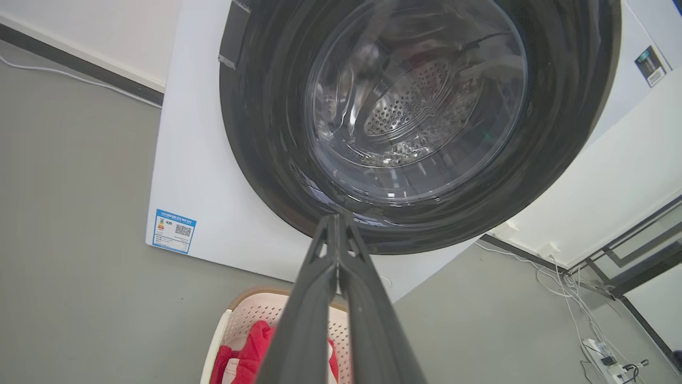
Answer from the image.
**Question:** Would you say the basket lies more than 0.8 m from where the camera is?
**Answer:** No.

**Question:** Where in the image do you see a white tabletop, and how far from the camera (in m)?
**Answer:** I can't answer that: there isn't a white tabletop in the photo.

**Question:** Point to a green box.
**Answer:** No green box in view, so I can't say.

